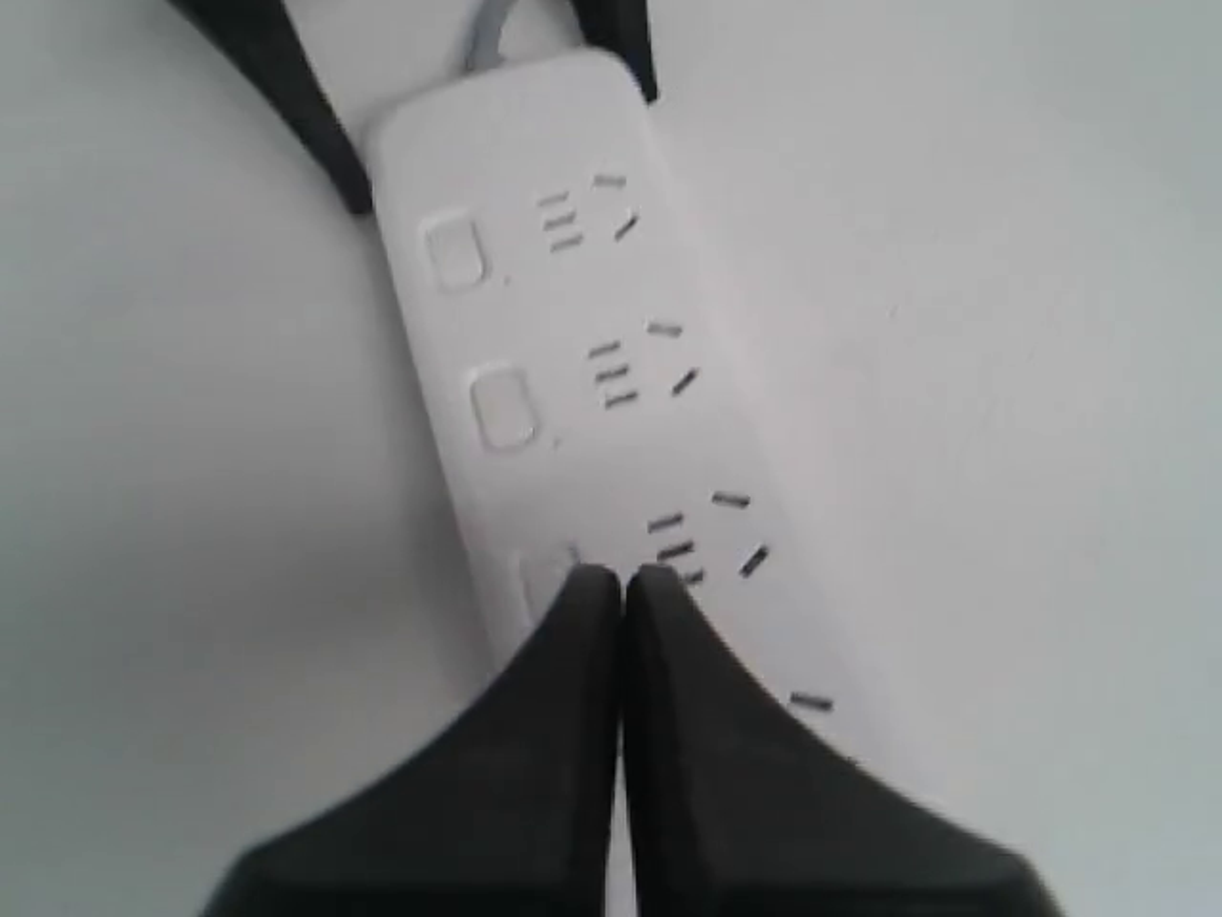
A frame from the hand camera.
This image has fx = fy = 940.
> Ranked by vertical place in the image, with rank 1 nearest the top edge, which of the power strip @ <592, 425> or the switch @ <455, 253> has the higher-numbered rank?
the power strip
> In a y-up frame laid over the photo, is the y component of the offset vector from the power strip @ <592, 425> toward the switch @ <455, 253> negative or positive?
positive
